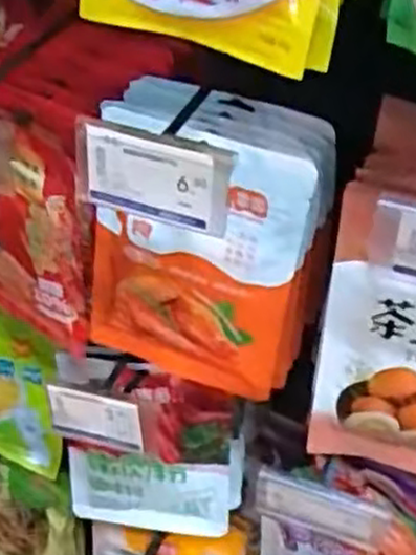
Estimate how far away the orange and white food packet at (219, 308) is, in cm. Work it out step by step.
Endpoints: (91, 300), (315, 300)
Physical size ≈ 13.4 cm
Apparent size = 315 - 91 = 224 px
Focal length ≈ 820 px
Distance = focal length × physical size / apparent size = 820 × 13.4 / 224 = 49.1 cm
